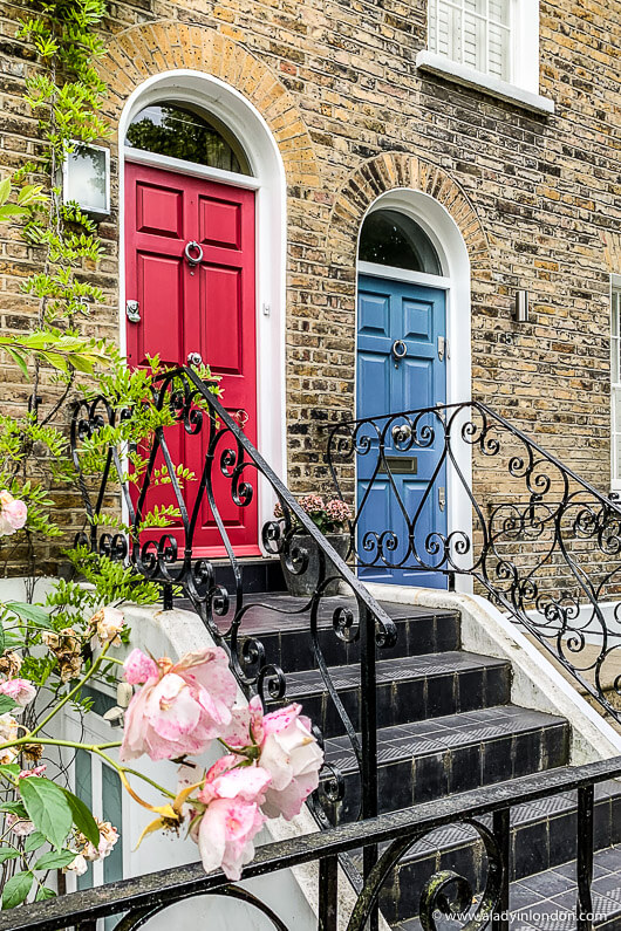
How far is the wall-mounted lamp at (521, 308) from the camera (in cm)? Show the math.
Endpoints: (520, 289), (520, 322)
True span ≈ 22.9 cm
Apparent span = 322 - 289 = 33 px
Focal length ≈ 850 px
Depth = focal length × true span / apparent span = 850 × 22.9 / 33 = 589.8 cm
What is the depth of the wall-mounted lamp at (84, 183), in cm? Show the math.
Endpoints: (88, 145), (88, 213)
True span ≈ 31.0 cm
Apparent span = 213 - 145 = 68 px
Depth = focal length × true span / apparent span = 850 × 31.0 / 68 = 387.5 cm
